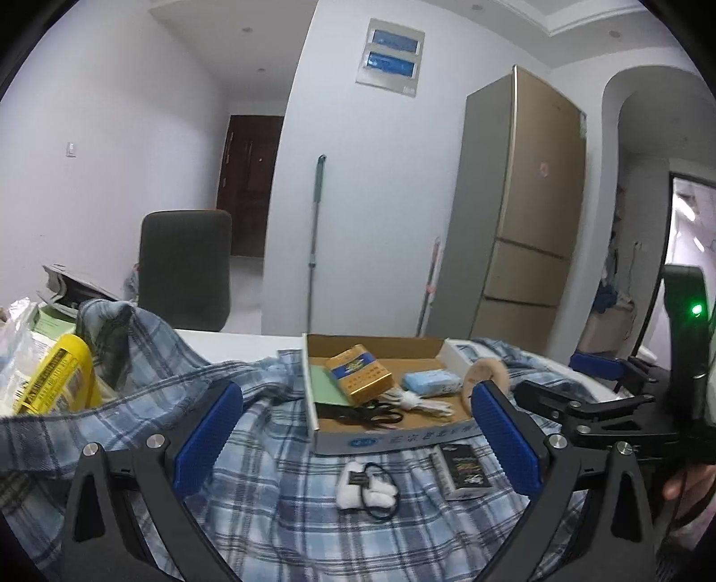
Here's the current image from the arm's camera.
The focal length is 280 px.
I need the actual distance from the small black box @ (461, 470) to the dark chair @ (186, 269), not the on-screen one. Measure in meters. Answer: 0.990m
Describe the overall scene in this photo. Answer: An indoor room with white walls is seen over a table covered with plaid fabric, where an open box of small items sits between two blue-padded gripper fingers. A dark chair, a tall fridge and an archway are in the background. Another gripper device with a green light is on the right, with part of a hand below it.
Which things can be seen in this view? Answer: An open cardboard box with small packs, cables and a roll of tape, a white bundle with a black cord, a small dark box, a yellow container, plaid fabric, a dark chair, a fridge, poles, a door and gripper parts are in view.
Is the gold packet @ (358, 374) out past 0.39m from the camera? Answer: No
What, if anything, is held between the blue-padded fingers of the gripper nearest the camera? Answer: Nothing is held between the gripper's open fingers.
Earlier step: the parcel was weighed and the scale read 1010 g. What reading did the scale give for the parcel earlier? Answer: 1010 g
